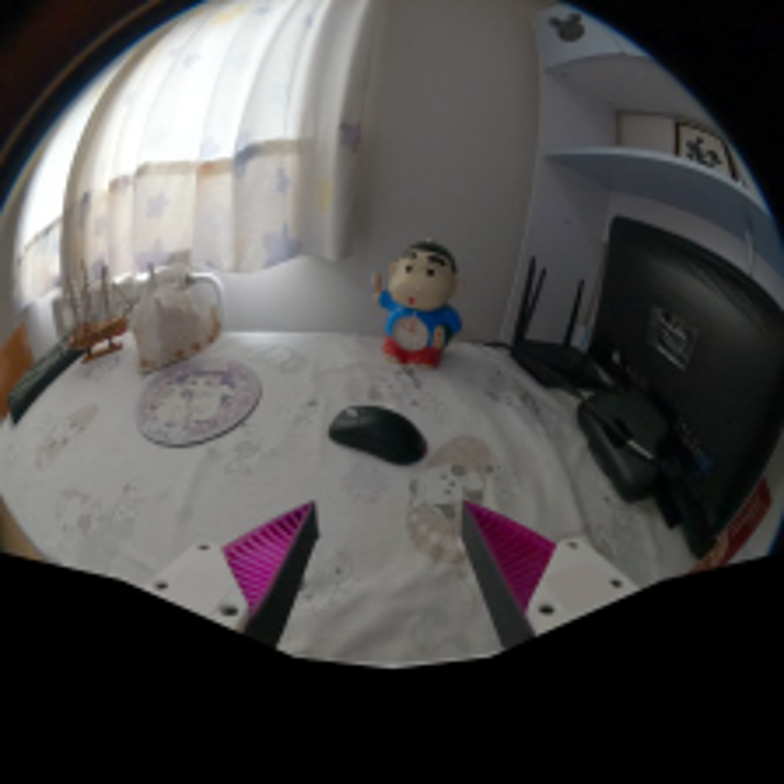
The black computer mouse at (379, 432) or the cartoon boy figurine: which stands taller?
The cartoon boy figurine.
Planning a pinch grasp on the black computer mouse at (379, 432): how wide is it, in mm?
57 millimeters.
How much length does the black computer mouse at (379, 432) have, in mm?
110 millimeters.
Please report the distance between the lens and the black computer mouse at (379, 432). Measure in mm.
370 millimeters.
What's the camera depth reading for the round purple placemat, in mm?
400 millimeters.
